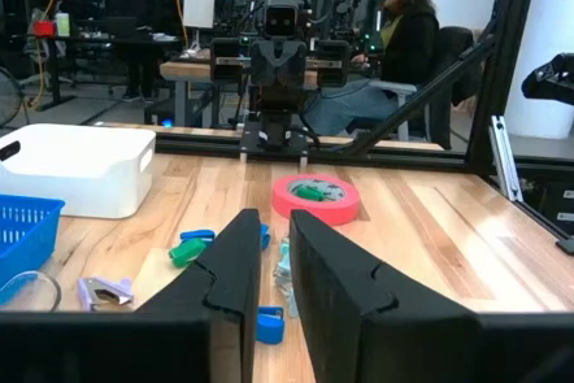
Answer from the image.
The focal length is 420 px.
<question>You're trying to reach the red-pink roll. Move left or right?</question>
<answer>right</answer>
<question>How far should I advance the hand so its fingertips are level with the red-pink roll?</question>
<answer>around 37.8 centimetres</answer>
